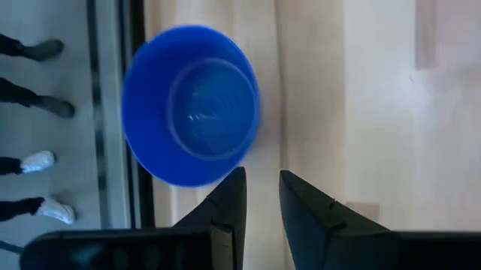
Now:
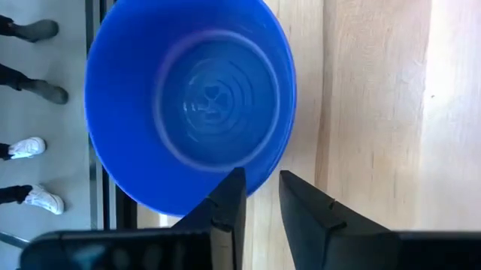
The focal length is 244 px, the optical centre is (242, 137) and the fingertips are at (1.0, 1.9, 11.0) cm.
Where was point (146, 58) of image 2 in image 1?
[161, 81]
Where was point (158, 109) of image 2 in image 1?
[170, 116]
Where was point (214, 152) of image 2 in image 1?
[212, 146]
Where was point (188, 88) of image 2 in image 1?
[191, 102]
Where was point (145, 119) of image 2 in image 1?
[161, 124]
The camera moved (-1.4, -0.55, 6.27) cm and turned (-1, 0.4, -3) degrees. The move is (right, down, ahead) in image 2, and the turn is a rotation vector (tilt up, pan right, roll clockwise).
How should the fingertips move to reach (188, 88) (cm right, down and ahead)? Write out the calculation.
Same point in image 1: (191, 102)
Lens distortion: small
Corrected for the turn = (191, 102) rotated by (1, -0.4, 3) degrees = (191, 95)
Shift in y = 95 − 88 = 7 px, too small to triangulate
Depth ≈ 16.6 cm
Right of the camera = (x − centre x) × depth / focal length = (188 − 242) × 16.6 / 244 = -3.7 cm
Down from the camera = (y − centre y) × depth / focal length = (88 − 137) × 16.6 / 244 = -3.3 cm
Offset = (right, down, depth) − fingertips = (-3.7, -3.3, 16.6) − (1.0, 1.9, 11.0) = (-4.7, -5.2, 5.6) cm
Between the fingers? no
